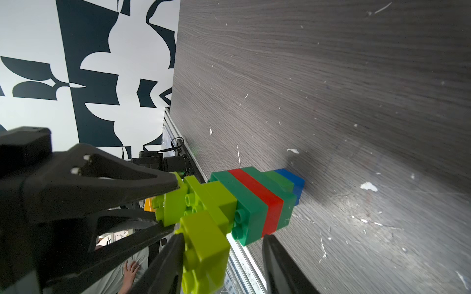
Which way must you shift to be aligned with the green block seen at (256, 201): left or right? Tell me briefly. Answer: Relative to the end effector, the green block seen at (256, 201) falls on the right.
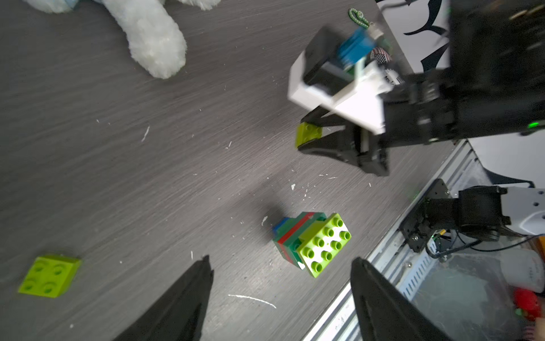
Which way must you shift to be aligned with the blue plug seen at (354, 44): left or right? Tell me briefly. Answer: Relative to the end effector, the blue plug seen at (354, 44) falls on the right.
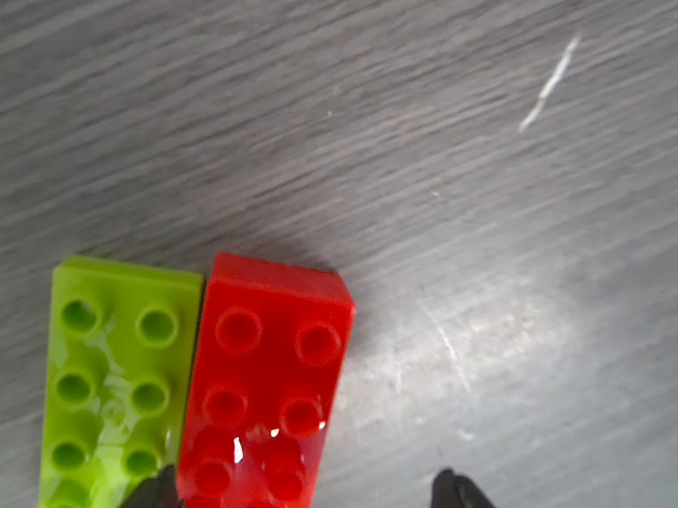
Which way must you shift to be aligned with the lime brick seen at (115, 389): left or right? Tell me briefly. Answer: Relative to the end effector, the lime brick seen at (115, 389) falls on the left.
